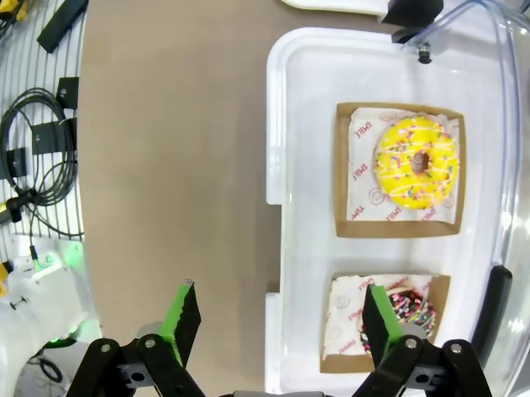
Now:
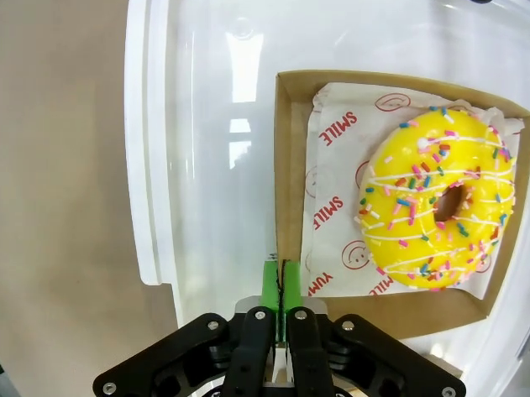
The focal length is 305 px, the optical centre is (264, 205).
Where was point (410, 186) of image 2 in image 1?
[396, 150]
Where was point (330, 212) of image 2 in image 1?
[361, 172]
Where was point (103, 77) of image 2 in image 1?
[243, 101]
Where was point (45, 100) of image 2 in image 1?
[202, 109]
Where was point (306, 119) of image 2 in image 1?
[348, 125]
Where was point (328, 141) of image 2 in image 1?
[359, 136]
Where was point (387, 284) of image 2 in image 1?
[395, 214]
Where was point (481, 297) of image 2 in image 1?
[453, 222]
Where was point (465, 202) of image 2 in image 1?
[429, 162]
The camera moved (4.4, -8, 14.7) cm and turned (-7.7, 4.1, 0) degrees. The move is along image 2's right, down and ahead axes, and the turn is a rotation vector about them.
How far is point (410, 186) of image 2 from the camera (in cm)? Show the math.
Same point in image 1: (396, 150)
Lens distortion: too large to triangulate
Depth by eye ≈ 12.0 cm
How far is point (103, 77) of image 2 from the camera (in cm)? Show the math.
Same point in image 1: (243, 101)
Lens distortion: too large to triangulate
Depth by eye ≈ 14.1 cm
